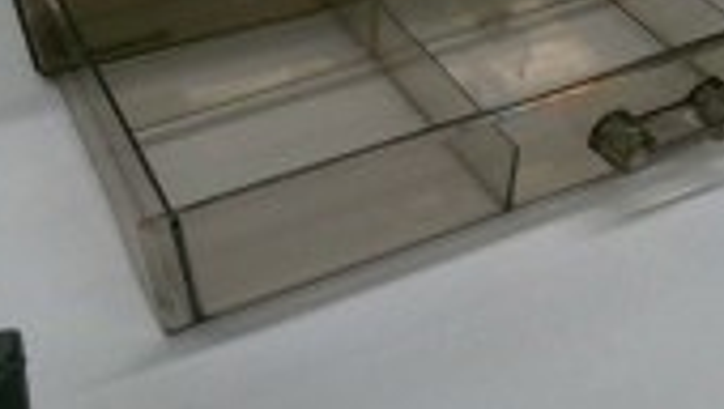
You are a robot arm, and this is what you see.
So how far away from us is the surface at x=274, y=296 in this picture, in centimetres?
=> 19.1 cm
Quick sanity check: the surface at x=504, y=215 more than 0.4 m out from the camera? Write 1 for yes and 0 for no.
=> 0
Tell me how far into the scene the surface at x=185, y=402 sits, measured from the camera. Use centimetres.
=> 17.1 cm
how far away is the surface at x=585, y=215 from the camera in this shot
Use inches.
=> 8.2 in
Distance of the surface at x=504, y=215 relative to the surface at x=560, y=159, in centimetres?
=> 1.7 cm
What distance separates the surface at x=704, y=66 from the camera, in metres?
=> 0.206 m
